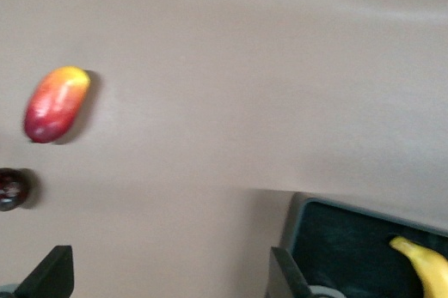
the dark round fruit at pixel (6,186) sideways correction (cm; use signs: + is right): -24.8
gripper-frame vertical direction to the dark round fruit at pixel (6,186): down
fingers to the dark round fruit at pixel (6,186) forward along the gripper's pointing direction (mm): 294
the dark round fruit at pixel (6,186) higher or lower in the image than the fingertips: higher
